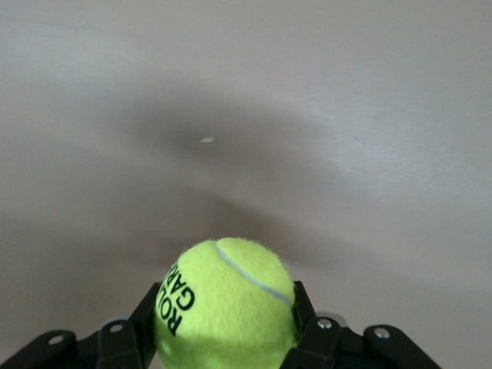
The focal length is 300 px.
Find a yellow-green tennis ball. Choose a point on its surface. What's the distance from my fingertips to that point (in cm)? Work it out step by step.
Where the fingertips would meet: at (228, 294), depth ≈ 16.4 cm
Yellow-green tennis ball: at (224, 301), depth ≈ 10.7 cm
Ahead = object depth - fingertip depth = 10.7 - 16.4 = -5.7 cm
Right of the fingertips ≈ 0.3 cm
Down from the fingertips ≈ -1.8 cm
Straight-line distance = √(ahead² + right² + down²) = √((-5.7)² + 0.3² + (-1.8)²) = 6.0 cm
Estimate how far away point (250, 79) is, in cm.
20.3
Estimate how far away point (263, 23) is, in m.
0.197
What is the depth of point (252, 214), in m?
0.218
